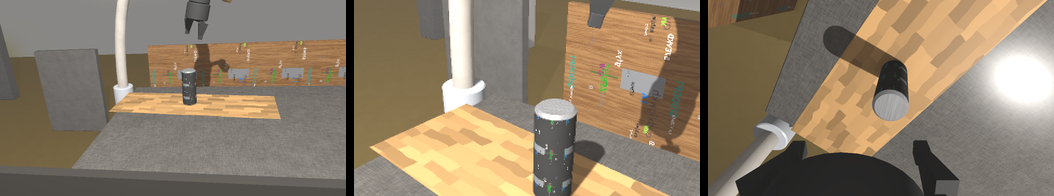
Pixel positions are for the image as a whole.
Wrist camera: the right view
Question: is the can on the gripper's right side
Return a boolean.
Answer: true

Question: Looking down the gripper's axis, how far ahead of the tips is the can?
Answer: 11.6cm

